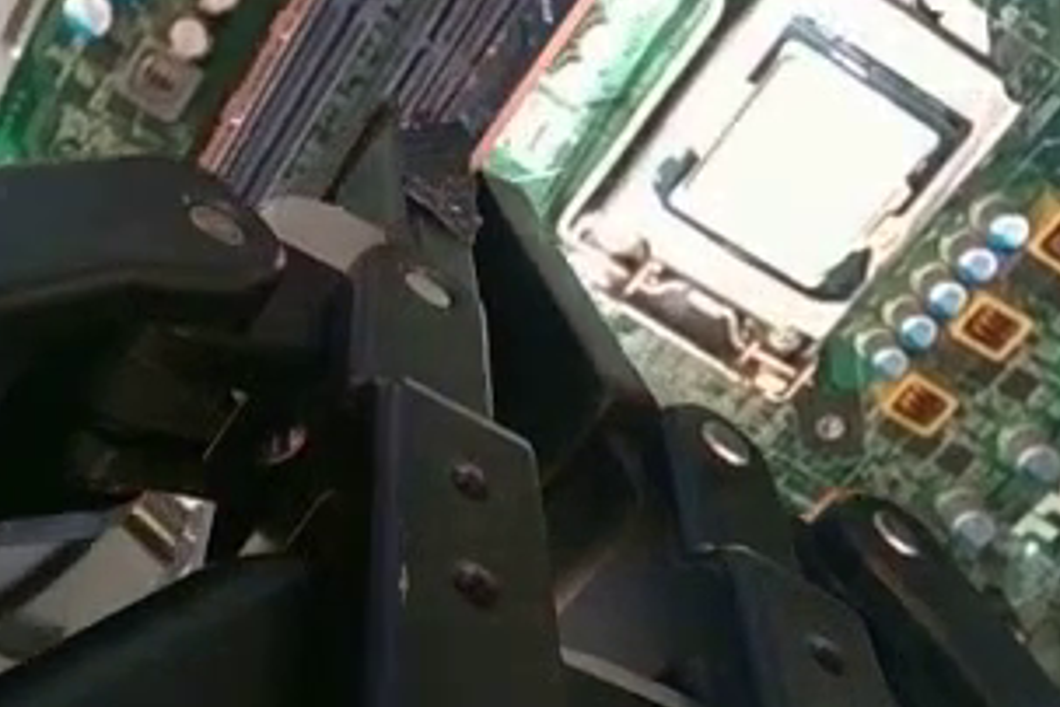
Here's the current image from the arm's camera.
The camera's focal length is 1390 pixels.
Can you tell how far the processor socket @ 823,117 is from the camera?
The processor socket @ 823,117 sits about 8.7 inches away.

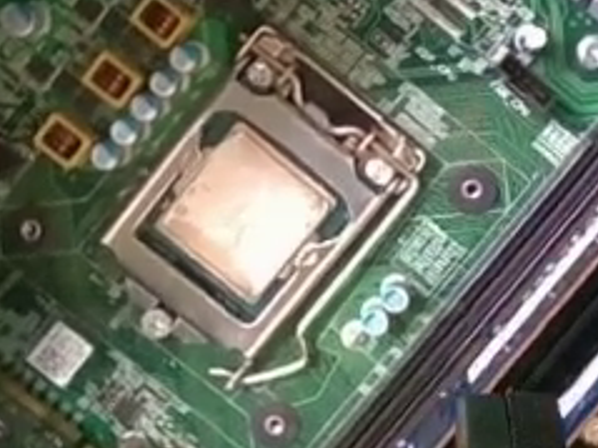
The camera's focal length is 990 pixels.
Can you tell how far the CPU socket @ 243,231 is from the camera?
The CPU socket @ 243,231 sits about 9.2 inches away.

